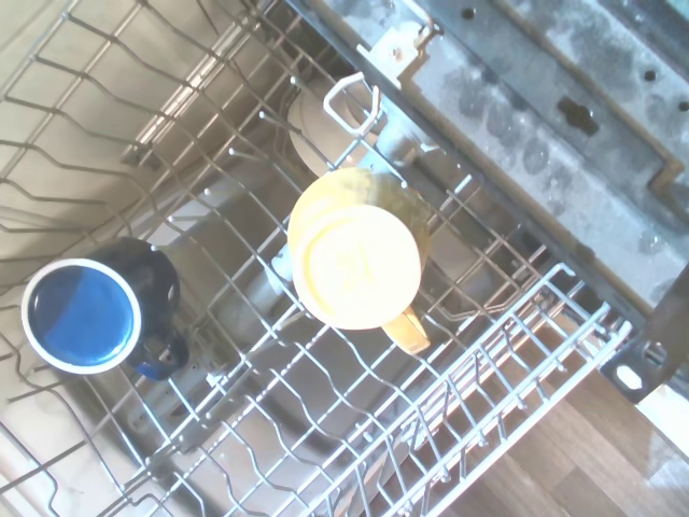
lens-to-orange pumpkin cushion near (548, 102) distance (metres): not found
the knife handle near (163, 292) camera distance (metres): not in frame
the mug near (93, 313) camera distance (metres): 0.474
